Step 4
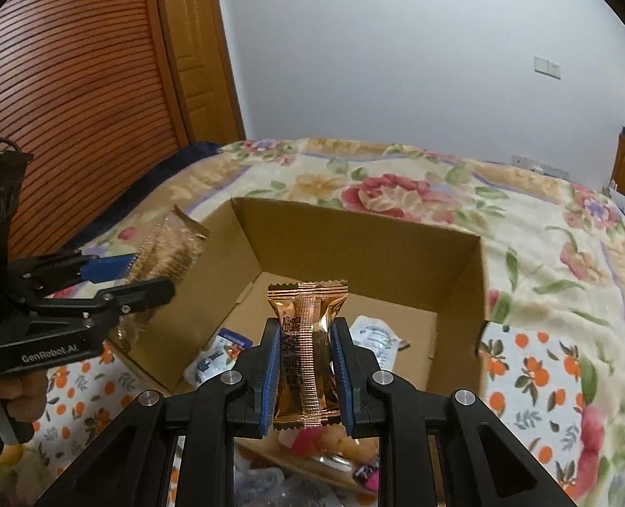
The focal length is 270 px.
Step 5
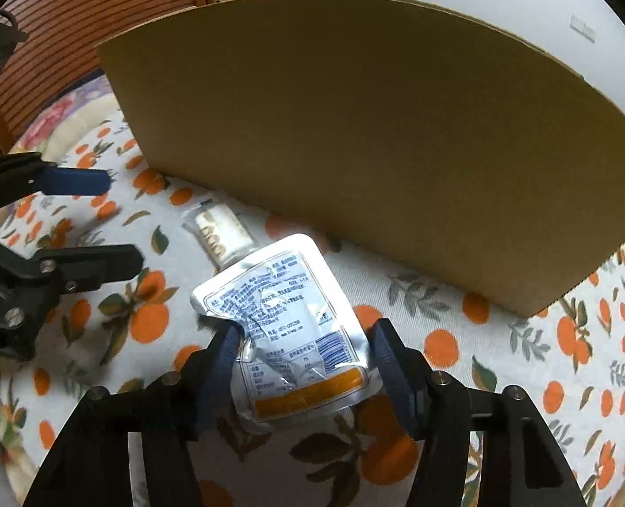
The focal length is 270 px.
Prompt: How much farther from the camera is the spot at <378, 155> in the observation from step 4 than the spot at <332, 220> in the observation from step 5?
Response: 62.4cm

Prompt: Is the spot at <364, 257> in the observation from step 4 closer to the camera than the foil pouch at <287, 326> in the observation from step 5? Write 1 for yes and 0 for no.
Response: 0

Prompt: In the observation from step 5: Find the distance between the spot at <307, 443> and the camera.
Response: 9.7cm

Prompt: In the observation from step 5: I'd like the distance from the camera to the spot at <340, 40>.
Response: 6.3cm

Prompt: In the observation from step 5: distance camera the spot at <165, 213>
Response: 17.0cm

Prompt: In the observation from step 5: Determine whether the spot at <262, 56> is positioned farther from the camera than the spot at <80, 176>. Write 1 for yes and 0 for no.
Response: 0

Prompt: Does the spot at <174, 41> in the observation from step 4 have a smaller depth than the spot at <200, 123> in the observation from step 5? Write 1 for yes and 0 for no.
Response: 0

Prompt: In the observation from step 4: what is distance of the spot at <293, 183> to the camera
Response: 71.5cm

